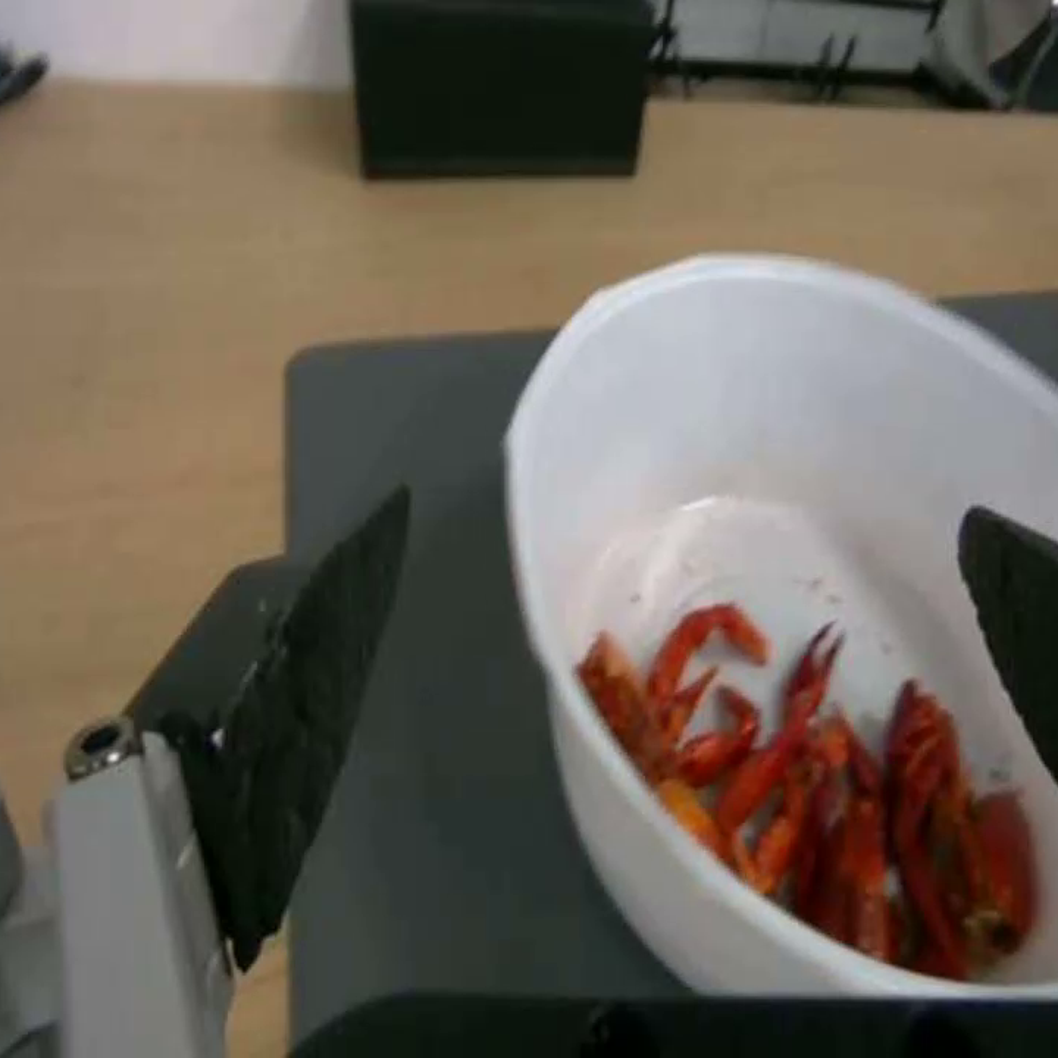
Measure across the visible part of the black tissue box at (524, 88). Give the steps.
Real size ≈ 20.1 cm
Opposite edges: (356, 88), (645, 88)
Apparent size = 645 - 356 = 289 px
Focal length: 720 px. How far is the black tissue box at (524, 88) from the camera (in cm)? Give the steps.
Depth = focal length × real size / apparent size = 720 × 20.1 / 289 = 50.1 cm
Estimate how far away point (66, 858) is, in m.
0.065
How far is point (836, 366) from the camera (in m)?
0.335
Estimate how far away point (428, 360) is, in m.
0.408
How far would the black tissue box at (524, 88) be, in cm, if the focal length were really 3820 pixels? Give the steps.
Depth = focal length × real size / apparent size = 3820 × 20.1 / 289 = 265.7 cm
